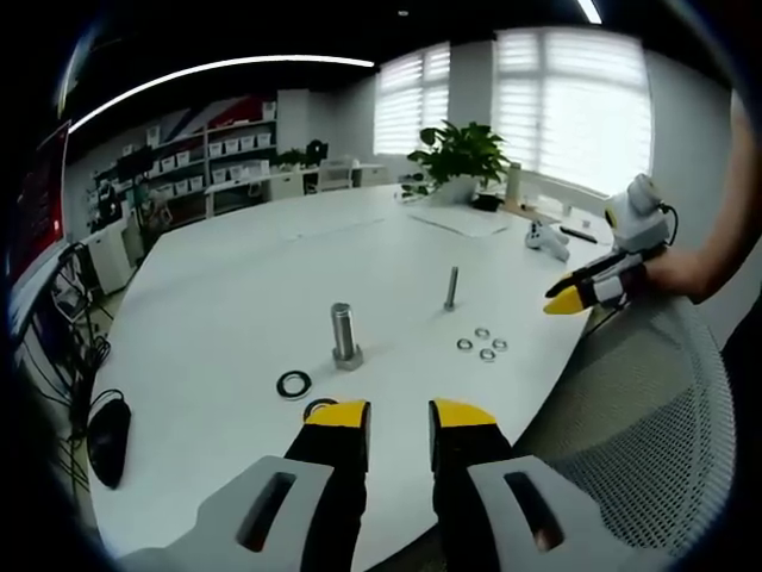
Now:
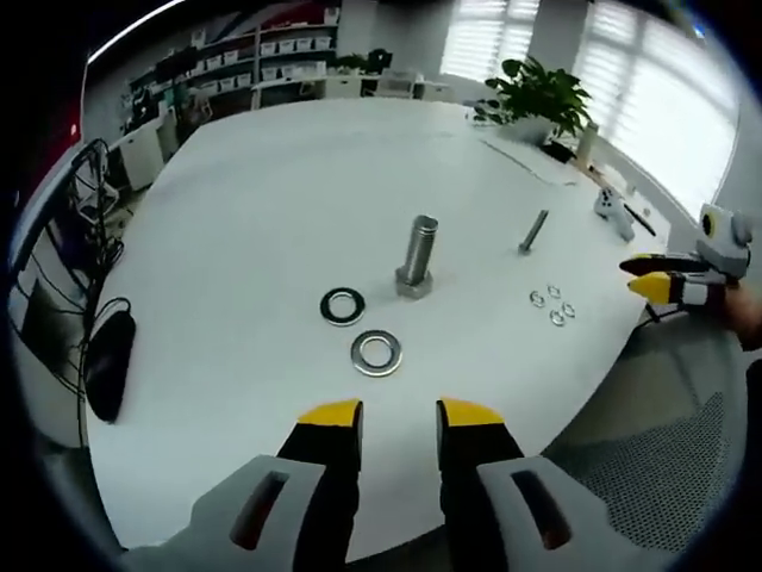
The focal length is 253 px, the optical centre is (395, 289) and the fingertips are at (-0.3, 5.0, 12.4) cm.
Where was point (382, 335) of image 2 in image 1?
[327, 402]
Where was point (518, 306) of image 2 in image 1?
[446, 356]
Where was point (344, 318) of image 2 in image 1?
[296, 393]
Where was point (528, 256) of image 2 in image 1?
[454, 311]
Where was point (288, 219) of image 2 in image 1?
[245, 321]
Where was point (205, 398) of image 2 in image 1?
[191, 466]
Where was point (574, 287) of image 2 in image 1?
[504, 323]
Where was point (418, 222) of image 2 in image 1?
[334, 308]
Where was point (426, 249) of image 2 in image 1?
[347, 329]
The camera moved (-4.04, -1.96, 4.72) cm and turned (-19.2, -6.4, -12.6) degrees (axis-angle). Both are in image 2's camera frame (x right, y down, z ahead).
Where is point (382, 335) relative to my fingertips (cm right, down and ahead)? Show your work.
Same point in image 1: (327, 402)
Lens distortion: too large to triangulate
Depth by eye ≈ 18.8 cm
Right of the camera = (x − centre x) × depth / focal length = (382 − 395) × 18.8 / 253 = -1.0 cm
Down from the camera = (y − centre y) × depth / focal length = (335 − 289) × 18.8 / 253 = 3.4 cm
Offset = (right, down, depth) − fingertips = (-1.0, 3.4, 18.8) − (-0.3, 5.0, 12.4) = (-0.7, -1.6, 6.4) cm
Between the fingers? no
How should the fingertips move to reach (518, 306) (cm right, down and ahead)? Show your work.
Same point in image 1: (446, 356)
Lens distortion: too large to triangulate
Depth by eye ≈ 22.3 cm
Right of the camera ≈ 11.9 cm
Down from the camera ≈ 1.6 cm
Offset = (right, down, depth) − fingertips = (11.9, 1.6, 22.3) − (-0.3, 5.0, 12.4) = (12.2, -3.4, 9.9) cm
Between the fingers? no
